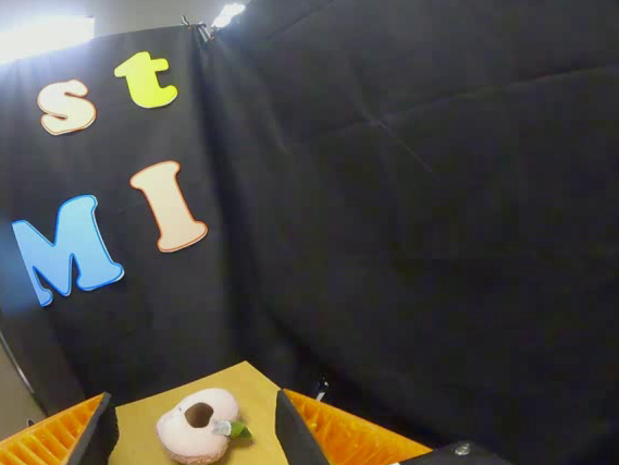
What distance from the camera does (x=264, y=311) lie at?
110.3 centimetres

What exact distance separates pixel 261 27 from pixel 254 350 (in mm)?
1240

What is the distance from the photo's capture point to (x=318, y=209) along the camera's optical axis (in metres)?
0.983

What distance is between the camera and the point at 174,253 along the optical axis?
977mm

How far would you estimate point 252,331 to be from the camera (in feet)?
3.576

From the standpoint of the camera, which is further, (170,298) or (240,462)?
(170,298)

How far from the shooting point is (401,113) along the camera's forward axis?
30.13 inches

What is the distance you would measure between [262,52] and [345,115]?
1.386 feet

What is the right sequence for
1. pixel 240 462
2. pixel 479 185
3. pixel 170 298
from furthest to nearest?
pixel 170 298 → pixel 479 185 → pixel 240 462

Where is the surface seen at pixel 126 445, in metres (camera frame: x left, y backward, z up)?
(0.329, -0.512, -0.508)

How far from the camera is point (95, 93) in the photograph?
980mm

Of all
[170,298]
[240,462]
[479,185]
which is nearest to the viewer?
[240,462]

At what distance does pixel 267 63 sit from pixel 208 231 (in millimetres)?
657

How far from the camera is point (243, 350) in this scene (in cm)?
105.6

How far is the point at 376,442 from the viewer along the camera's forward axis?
0.325 feet

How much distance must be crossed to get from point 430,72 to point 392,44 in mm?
134

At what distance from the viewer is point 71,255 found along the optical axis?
31.28 inches

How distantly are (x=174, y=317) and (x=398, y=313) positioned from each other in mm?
638

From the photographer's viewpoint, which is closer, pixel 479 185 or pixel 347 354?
pixel 479 185

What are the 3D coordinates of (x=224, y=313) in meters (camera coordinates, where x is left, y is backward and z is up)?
(0.253, -1.019, -0.283)

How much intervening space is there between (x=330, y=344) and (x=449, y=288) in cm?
42.1

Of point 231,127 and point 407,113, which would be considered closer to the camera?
point 407,113

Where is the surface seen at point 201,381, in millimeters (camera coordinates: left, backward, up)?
(255, -798, -445)
